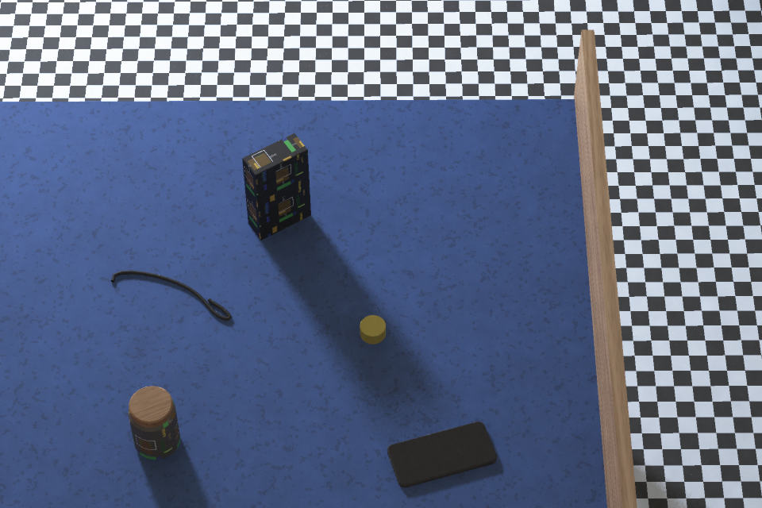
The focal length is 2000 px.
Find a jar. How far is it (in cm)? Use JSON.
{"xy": [154, 422], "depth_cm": 277.9}
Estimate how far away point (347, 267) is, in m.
3.060
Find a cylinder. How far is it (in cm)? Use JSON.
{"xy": [372, 329], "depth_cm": 296.5}
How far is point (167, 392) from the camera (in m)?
2.806
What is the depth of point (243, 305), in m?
3.019
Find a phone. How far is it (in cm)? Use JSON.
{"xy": [441, 454], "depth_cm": 285.4}
